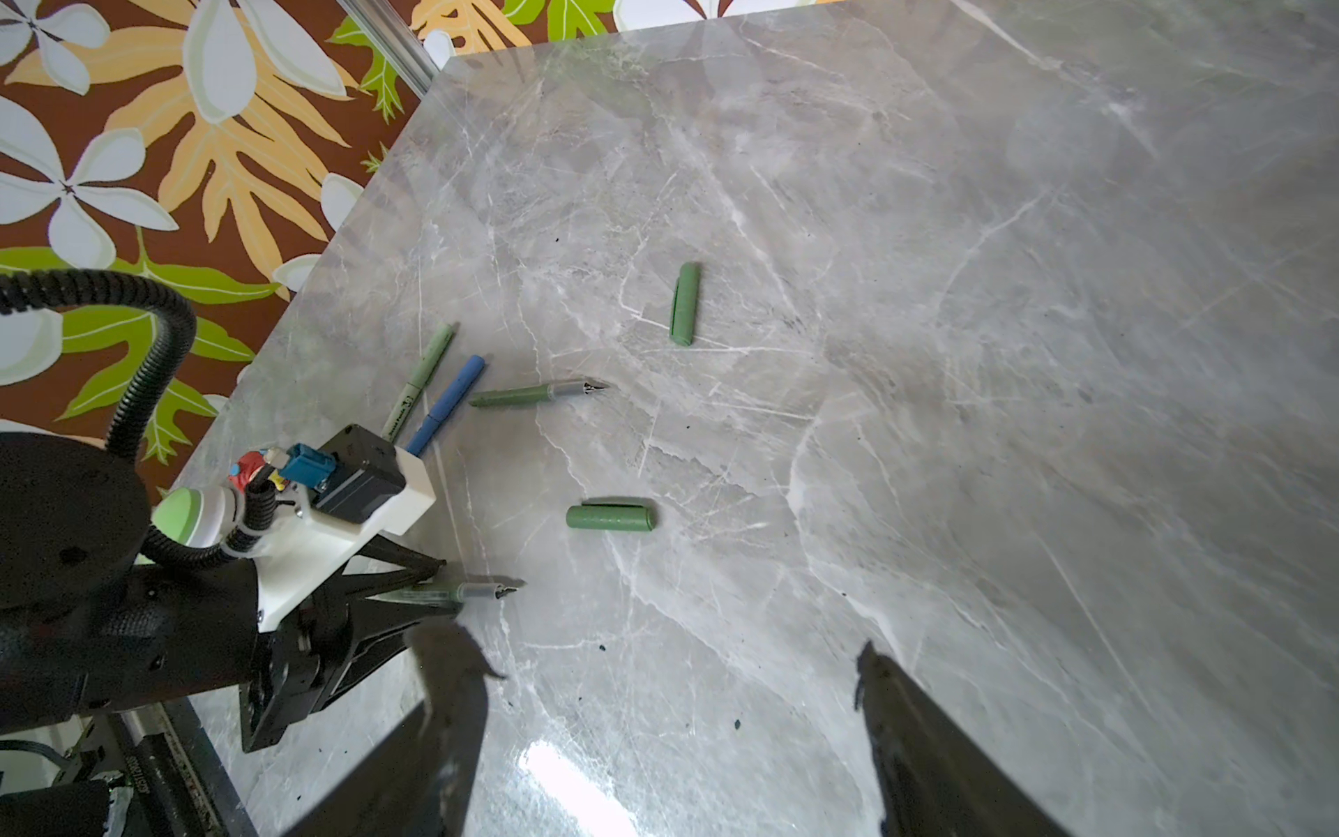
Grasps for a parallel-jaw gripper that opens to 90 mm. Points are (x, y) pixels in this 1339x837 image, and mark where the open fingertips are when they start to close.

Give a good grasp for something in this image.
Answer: [[610, 550], [619, 489]]

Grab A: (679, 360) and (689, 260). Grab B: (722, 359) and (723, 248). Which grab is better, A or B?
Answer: A

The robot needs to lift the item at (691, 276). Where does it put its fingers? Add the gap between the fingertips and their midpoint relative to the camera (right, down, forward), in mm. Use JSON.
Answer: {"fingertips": [[681, 365], [688, 256]], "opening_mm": 85, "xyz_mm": [12, -71, 329]}

